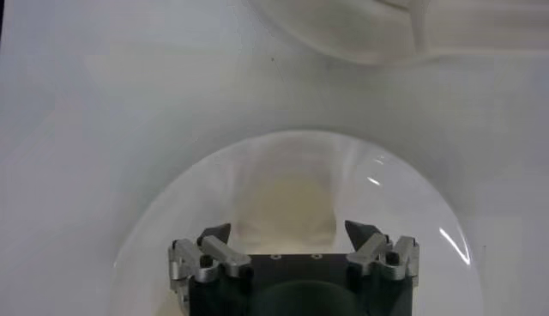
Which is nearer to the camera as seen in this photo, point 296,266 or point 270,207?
point 296,266

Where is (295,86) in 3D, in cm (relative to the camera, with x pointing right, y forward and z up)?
(1.7, 25.1, 6.8)

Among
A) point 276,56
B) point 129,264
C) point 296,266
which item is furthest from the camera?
point 276,56

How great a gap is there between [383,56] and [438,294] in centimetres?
22.3

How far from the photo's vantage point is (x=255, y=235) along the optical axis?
24.0cm

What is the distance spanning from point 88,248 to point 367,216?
0.236 m

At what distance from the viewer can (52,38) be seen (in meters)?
0.230

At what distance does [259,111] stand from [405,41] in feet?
0.494

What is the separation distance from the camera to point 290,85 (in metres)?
0.250

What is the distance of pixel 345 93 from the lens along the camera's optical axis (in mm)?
256

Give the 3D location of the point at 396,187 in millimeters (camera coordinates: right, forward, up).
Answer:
(104, 245, -21)

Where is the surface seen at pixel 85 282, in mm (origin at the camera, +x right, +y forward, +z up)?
(-157, 229, -98)

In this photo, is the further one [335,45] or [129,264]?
[335,45]

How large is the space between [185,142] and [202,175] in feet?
0.115

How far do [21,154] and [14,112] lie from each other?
0.034 m

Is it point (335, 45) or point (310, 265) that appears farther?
point (335, 45)

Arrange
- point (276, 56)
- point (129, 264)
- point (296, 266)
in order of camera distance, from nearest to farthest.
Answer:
point (296, 266)
point (129, 264)
point (276, 56)

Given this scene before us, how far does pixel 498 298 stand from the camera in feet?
0.887

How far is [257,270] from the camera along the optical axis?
0.152m

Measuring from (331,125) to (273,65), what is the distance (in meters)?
0.074

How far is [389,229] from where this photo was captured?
251 millimetres

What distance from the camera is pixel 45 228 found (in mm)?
226

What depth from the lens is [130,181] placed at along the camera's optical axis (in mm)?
234
